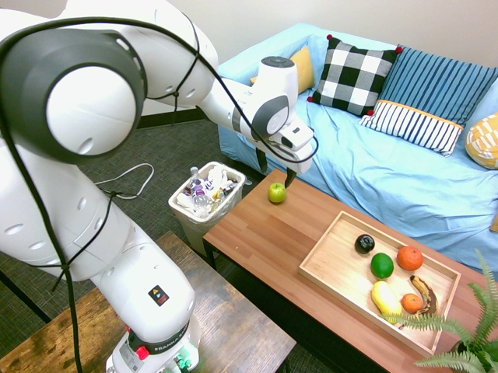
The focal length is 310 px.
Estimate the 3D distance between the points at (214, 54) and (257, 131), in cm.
22.5
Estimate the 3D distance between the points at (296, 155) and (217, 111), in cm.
21.5
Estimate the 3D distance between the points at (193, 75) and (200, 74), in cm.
1.1
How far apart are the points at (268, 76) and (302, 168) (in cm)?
23.6
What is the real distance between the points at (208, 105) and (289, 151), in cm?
23.2
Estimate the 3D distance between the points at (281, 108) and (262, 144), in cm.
21.7
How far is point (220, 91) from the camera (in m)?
0.62
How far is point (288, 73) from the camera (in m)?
0.61
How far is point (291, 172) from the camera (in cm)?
79.5
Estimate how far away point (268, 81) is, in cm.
60.0
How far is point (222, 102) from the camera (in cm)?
61.8
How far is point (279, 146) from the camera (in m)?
0.76
